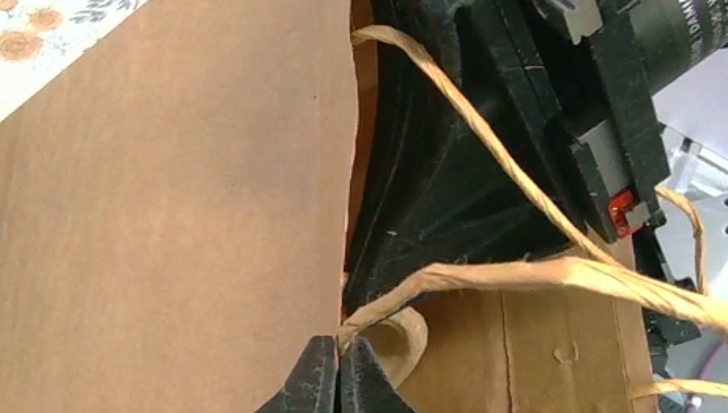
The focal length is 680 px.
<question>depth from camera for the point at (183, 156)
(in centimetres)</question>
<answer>I'd say 22.5 cm.</answer>
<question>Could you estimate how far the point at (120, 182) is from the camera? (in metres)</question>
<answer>Around 0.254 m.</answer>
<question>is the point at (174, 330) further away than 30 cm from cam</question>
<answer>No.</answer>
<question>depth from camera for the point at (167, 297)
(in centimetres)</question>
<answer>Somewhere near 20.8 cm.</answer>
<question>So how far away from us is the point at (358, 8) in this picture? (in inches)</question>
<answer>Depth: 7.1 in.</answer>
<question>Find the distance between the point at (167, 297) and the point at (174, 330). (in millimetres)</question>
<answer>It's about 12 mm.</answer>
